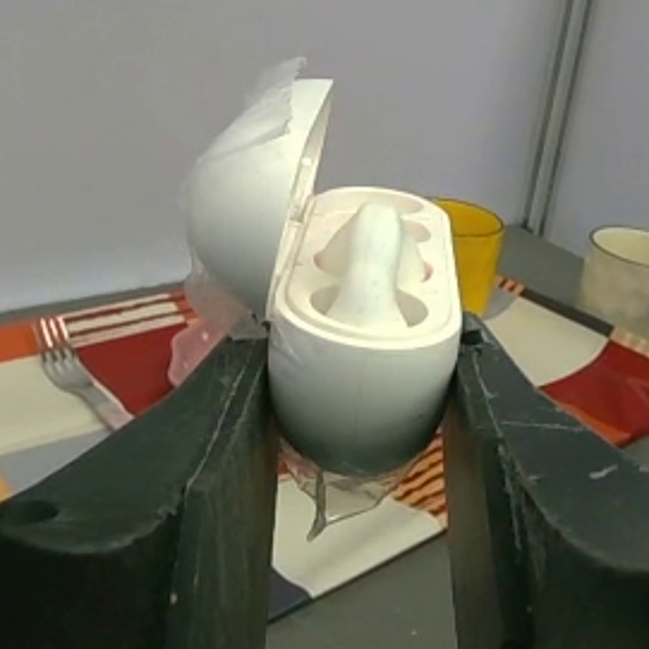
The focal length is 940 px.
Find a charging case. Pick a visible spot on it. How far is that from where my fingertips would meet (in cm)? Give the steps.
Where the fingertips would meet: at (360, 335), depth ≈ 14.9 cm
Charging case: at (346, 271), depth ≈ 12.0 cm
Forward = object depth - fingertip depth = 12.0 - 14.9 = -2.9 cm
Right of the fingertips ≈ -0.2 cm
Down from the fingertips ≈ -1.2 cm
Straight-line distance = √(forward² + right² + down²) = √((-2.9)² + (-0.2)² + (-1.2)²) = 3.1 cm
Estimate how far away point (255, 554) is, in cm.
10.4
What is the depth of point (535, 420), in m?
0.098
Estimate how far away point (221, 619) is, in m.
0.081
